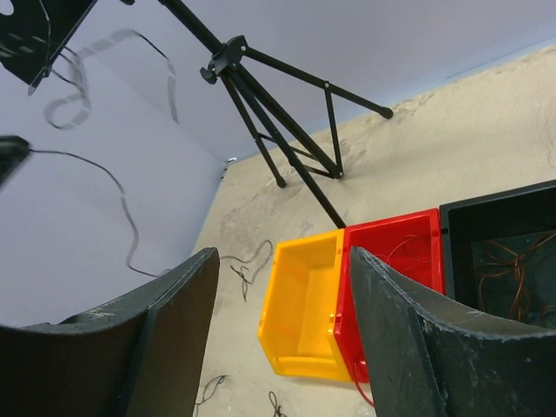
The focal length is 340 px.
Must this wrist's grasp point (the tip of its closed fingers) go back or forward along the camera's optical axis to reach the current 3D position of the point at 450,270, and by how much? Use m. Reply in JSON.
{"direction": "forward", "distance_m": 0.181}

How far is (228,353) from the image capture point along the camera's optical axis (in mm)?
584

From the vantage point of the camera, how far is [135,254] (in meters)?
0.802

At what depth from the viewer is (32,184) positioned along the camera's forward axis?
2.216ft

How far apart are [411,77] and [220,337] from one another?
0.588 m

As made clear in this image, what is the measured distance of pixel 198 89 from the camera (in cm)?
81.0

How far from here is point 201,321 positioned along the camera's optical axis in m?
0.119

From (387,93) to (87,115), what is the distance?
65.9 centimetres

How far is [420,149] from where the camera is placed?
53.9 centimetres

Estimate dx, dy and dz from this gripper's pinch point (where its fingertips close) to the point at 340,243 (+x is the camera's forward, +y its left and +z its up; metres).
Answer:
(0.291, -0.074, -0.021)

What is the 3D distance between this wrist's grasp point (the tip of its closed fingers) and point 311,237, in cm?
33.6

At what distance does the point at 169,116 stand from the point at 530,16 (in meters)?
0.793

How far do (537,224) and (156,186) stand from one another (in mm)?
789

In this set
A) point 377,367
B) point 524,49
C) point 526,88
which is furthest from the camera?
point 524,49

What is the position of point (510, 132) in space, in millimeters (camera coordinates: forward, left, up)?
(452, -302, 109)

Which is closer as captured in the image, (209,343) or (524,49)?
(524,49)

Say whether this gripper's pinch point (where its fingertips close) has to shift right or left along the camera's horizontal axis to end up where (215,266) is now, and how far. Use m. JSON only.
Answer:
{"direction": "left", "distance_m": 0.028}

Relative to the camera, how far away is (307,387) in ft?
1.487

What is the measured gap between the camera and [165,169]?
89.2 cm

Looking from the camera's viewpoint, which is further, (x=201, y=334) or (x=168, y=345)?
(x=201, y=334)

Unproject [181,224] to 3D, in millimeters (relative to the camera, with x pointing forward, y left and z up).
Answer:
(902, 274, -29)

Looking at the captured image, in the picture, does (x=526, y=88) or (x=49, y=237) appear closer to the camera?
(x=526, y=88)

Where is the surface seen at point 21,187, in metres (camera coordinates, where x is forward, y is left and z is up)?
(0.662, 0.517, 0.052)

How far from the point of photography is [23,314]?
63.4 centimetres

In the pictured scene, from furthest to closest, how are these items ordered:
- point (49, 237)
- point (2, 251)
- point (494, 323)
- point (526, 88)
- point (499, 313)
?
point (49, 237) → point (2, 251) → point (526, 88) → point (499, 313) → point (494, 323)

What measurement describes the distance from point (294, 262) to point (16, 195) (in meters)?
0.562

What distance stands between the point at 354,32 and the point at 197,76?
0.374 m
